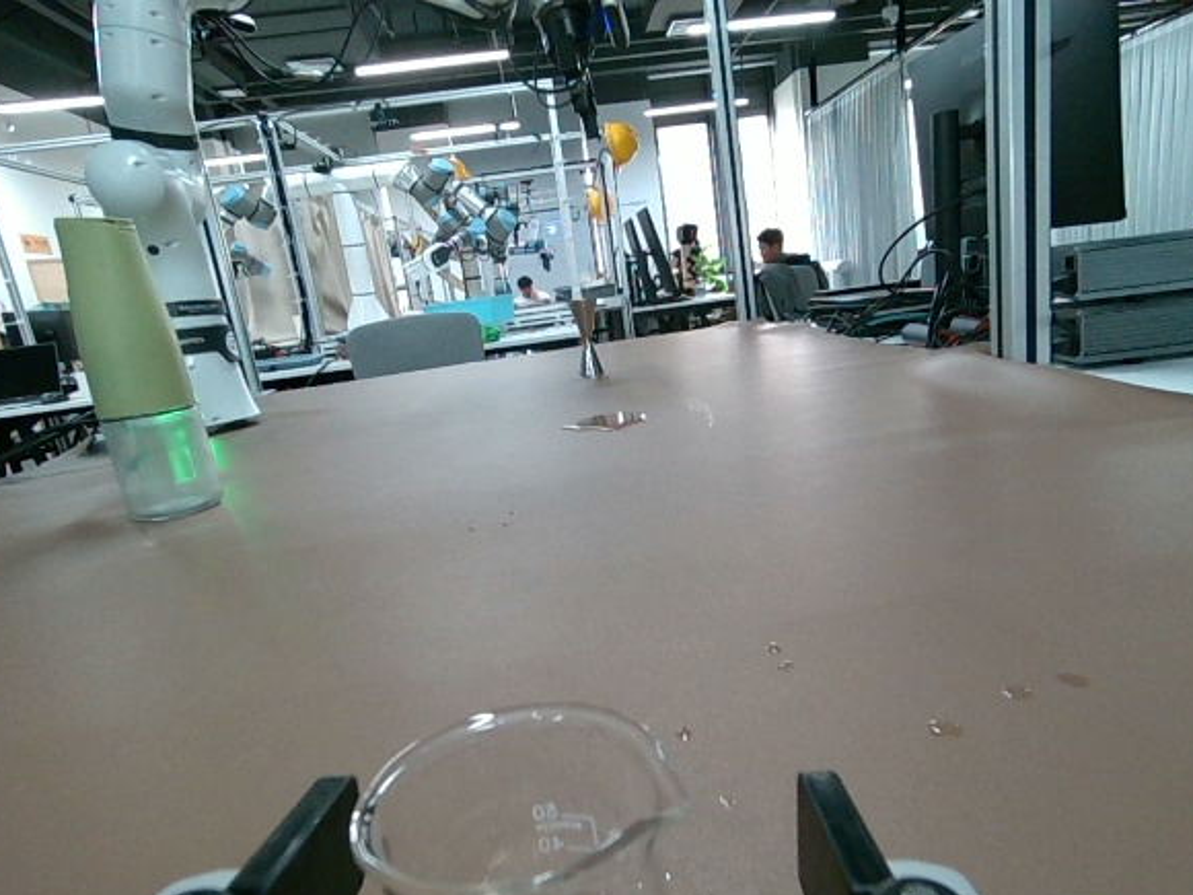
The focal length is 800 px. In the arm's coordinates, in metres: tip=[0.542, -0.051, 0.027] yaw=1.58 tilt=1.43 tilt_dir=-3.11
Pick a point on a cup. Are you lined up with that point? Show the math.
Cup: at (527, 865)
Spot straight below the gripper: (597, 884)
Offset right in the image ≈ -0.015 m
Offset up in the image ≈ 0.004 m
Image right, in the arm's axes = (cos(yaw), sin(yaw)) = (cos(1.58), sin(1.58)) = (-0.009, 1.000)
Image up, in the arm's axes = (-sin(yaw), cos(yaw)) = (-1.000, -0.009)
Move = offset right × image right + offset up × image up = -0.015 × (-0.009, 1.000) + 0.004 × (-1.000, -0.009) = (-0.004, -0.015) m
Goal = tip + move = (0.542, -0.051) + (-0.004, -0.015) = (0.538, -0.066) m
Distance to move = √((-0.004)² + (-0.015)²) = 0.016 m
Lined up (within 0.02 m)? 0.016 < 0.02, so yes
